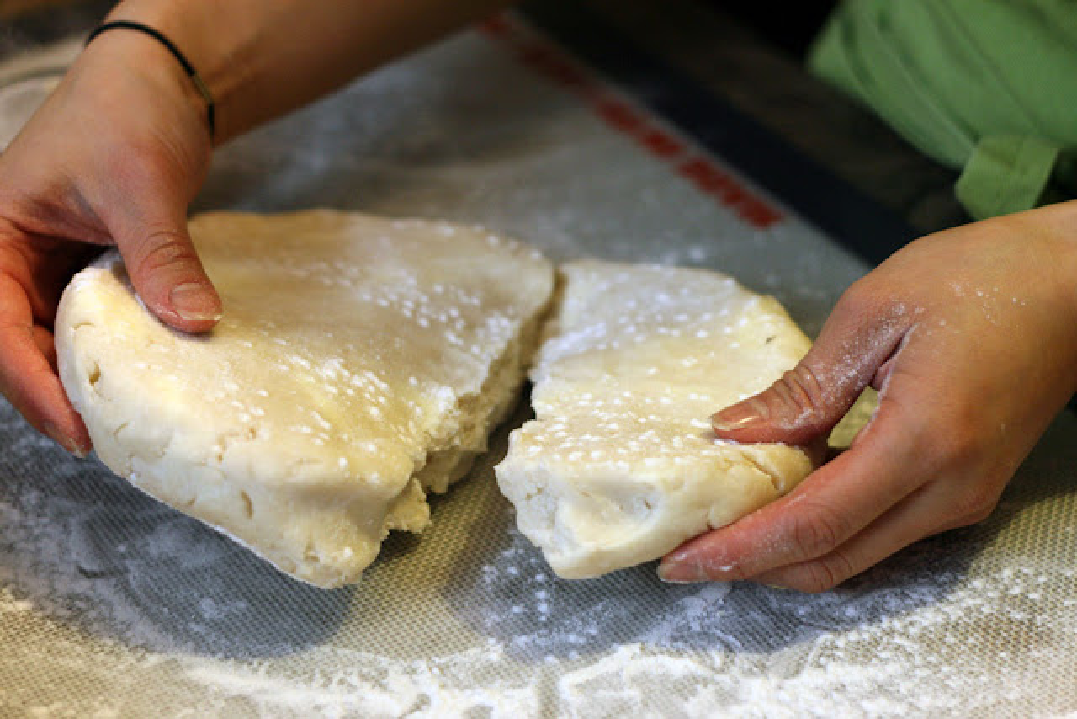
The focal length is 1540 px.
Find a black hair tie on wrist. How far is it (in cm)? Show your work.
Location: (177, 56)
Edges: (113, 21), (216, 123)
Span in pixels = √((216 - 113)² + (123 - 21)²) = 145 px
Actual span ≈ 5.4 cm
Distance = focal length × actual span / span in pixels = 1540 × 5.4 / 145 = 57.4 cm
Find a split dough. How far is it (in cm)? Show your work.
Location: (308, 376)
Edges: (86, 420), (537, 332)
Span in pixels = √((537 - 86)² + (420 - 332)²) = 460 px
Actual span ≈ 14.8 cm
Distance = focal length × actual span / span in pixels = 1540 × 14.8 / 460 = 49.5 cm
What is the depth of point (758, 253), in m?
0.656
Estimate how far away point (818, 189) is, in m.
0.659
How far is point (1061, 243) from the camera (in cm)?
49.2
